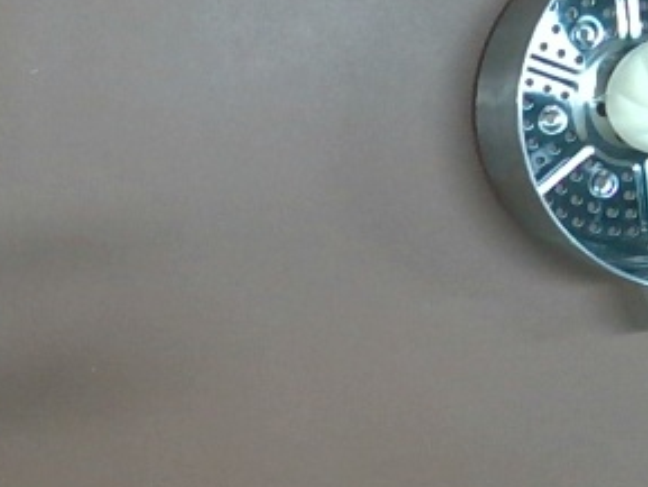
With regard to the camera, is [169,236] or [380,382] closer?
[169,236]

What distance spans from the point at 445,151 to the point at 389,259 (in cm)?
8.4

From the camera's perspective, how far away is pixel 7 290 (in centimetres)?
58.9

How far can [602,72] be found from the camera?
24.55 inches

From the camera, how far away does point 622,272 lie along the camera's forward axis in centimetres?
59.2

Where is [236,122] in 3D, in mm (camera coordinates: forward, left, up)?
(599, 62, 83)

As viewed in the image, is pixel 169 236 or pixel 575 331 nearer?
pixel 169 236

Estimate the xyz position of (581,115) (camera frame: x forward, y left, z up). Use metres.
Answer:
(0.628, -0.172, 0.087)

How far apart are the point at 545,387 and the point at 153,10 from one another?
1.287ft

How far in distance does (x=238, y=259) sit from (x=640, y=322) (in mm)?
298

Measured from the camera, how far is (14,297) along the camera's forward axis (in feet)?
1.94

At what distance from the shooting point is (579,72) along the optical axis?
622 mm

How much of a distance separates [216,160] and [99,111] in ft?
0.28

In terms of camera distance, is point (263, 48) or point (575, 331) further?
point (575, 331)

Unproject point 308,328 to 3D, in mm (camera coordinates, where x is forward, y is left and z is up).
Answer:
(631, 13, -62)

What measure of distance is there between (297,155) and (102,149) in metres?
0.14

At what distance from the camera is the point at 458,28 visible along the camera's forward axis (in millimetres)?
614

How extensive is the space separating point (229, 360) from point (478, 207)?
0.679ft

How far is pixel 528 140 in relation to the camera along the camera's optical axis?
624 millimetres

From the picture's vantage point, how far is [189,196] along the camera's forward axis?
0.60m

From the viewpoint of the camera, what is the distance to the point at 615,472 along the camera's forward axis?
69.1 cm
